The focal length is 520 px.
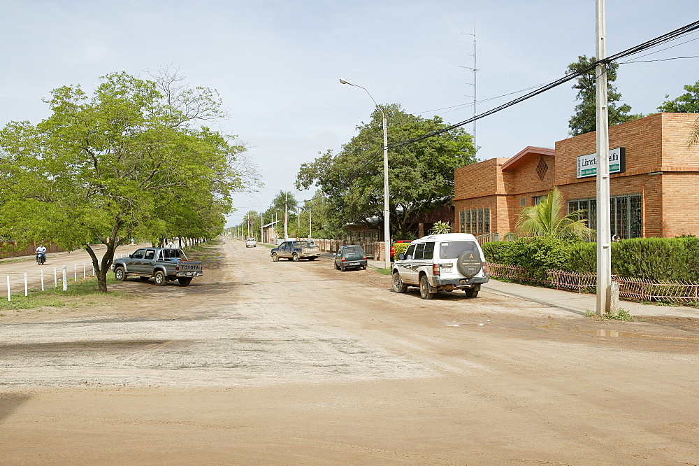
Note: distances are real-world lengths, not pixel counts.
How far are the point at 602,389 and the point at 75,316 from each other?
43.6 ft

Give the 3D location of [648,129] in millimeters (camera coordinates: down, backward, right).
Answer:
(-3934, -19578, 11325)

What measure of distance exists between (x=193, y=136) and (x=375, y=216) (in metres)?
28.6

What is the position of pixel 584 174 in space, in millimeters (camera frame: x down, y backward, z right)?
(-2639, -23359, 10604)

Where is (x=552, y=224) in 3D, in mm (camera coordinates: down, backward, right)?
(-342, -20203, 7941)

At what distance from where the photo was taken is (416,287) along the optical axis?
20641 millimetres

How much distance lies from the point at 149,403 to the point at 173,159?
13821mm

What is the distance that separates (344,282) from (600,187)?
1411cm

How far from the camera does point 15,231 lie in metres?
16.2

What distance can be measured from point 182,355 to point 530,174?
79.6 feet

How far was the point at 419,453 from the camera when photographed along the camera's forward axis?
469 cm

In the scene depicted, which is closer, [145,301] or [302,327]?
[302,327]

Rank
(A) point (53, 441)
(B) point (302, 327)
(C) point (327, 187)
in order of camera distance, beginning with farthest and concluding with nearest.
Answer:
1. (C) point (327, 187)
2. (B) point (302, 327)
3. (A) point (53, 441)

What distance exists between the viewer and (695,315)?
1290cm

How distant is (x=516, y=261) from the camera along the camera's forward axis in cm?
2188

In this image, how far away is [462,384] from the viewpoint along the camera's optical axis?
701 centimetres

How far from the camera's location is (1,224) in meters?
16.4

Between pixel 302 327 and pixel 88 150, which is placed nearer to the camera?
pixel 302 327

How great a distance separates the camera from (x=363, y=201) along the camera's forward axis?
133 ft

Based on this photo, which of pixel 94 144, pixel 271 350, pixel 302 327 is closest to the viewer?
pixel 271 350

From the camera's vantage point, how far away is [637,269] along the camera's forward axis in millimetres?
15227

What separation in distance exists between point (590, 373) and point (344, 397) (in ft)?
12.1

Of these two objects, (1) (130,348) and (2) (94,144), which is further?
(2) (94,144)
